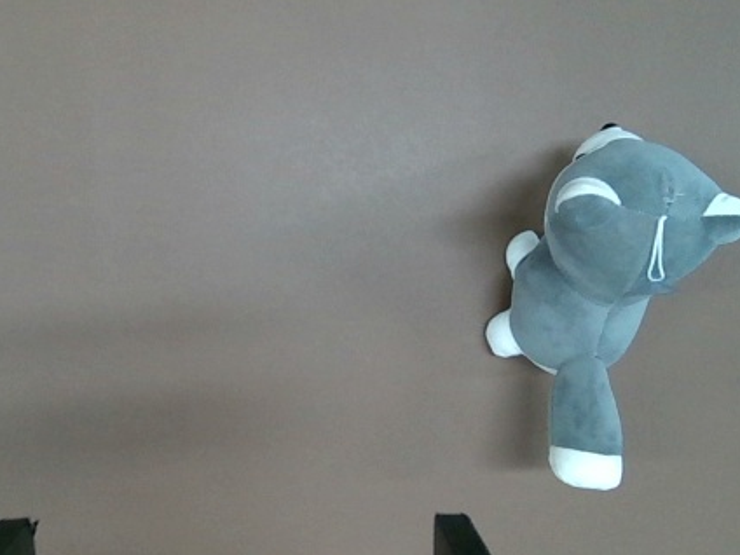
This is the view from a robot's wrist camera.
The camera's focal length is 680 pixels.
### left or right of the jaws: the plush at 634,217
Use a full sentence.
Relative to the gripper, the plush at 634,217 is on the right.

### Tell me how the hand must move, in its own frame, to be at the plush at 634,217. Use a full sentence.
The fingertips will meet the plush at 634,217 after a gripper-frame move of 24.9 cm right, 6.8 cm up and 29.1 cm forward.

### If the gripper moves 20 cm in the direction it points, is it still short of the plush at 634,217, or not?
yes

